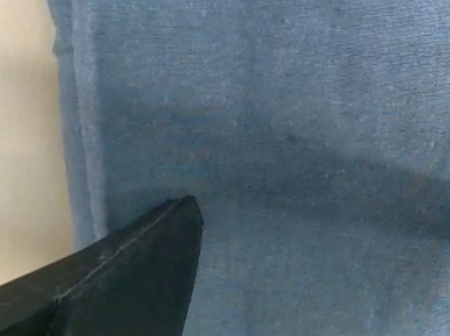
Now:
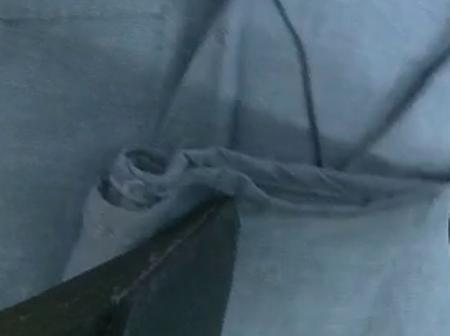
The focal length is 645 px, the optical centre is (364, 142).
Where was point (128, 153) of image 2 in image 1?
moved
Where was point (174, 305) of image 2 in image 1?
on the gripper
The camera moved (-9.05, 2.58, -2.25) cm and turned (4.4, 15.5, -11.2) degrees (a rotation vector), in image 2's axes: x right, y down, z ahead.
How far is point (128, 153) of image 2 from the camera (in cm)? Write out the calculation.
Match in image 1: it moved, so can't triangulate
Depth by eye ≈ 12.5 cm
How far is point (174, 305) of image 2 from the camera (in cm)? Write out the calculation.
Match in image 1: it moves with the camera, so can't triangulate
Depth by eye ≈ 10.6 cm
